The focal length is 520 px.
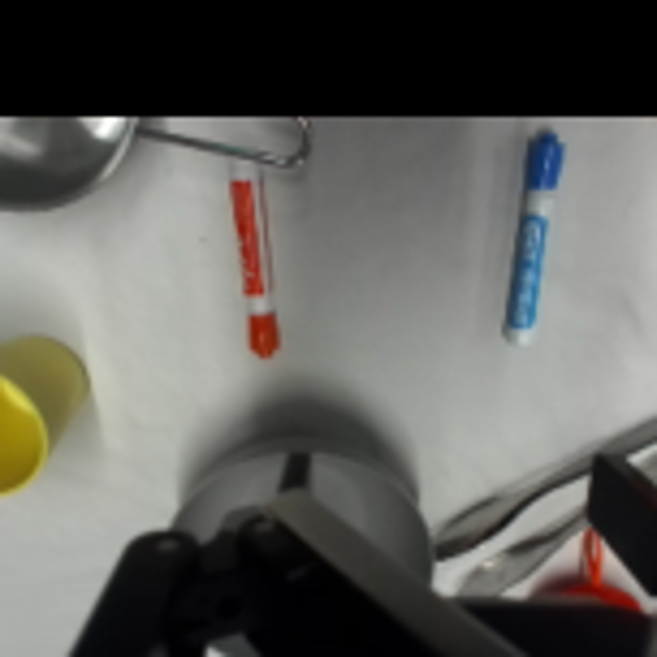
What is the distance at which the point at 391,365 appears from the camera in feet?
1.168

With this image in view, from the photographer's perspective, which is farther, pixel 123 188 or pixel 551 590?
pixel 551 590

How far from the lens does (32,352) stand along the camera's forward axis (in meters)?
0.316

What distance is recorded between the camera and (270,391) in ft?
1.178

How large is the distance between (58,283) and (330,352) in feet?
0.577

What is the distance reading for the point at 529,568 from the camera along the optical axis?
386mm

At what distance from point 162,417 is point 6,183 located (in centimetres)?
16.2

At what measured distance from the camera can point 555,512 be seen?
1.261ft

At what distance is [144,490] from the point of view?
377mm

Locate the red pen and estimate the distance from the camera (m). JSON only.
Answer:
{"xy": [252, 261], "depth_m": 0.319}

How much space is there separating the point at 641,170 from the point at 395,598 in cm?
34.1

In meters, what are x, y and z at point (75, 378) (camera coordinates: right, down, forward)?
(-0.160, 0.032, 0.336)

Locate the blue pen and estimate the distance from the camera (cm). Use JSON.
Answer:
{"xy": [533, 235], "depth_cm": 32.2}

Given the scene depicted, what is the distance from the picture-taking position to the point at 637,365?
0.359 metres

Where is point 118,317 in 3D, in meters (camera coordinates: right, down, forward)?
(-0.134, -0.006, 0.345)

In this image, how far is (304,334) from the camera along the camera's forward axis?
0.349 metres

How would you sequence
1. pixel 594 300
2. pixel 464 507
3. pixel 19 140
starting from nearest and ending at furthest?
1. pixel 19 140
2. pixel 594 300
3. pixel 464 507

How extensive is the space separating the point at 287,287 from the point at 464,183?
0.413 feet

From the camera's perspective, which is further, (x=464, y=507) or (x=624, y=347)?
(x=464, y=507)
